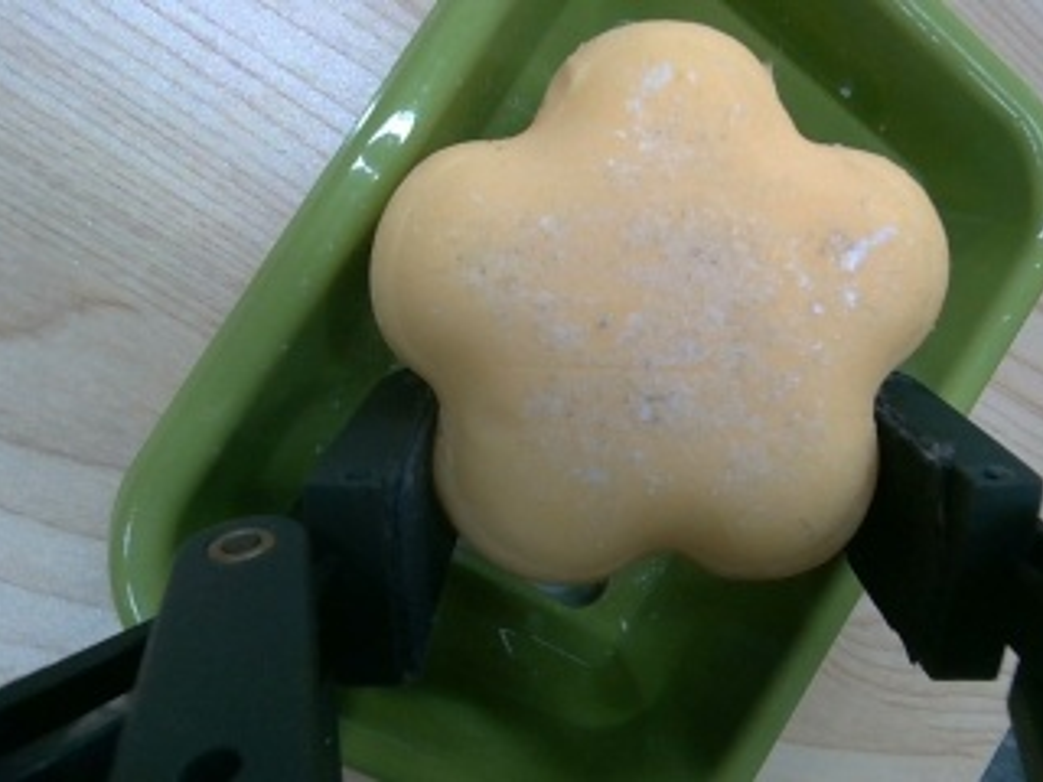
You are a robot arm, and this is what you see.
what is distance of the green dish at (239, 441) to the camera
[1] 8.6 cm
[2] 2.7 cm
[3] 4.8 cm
[1] 8.6 cm
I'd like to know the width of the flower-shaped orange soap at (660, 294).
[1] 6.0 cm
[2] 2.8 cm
[1] 6.0 cm
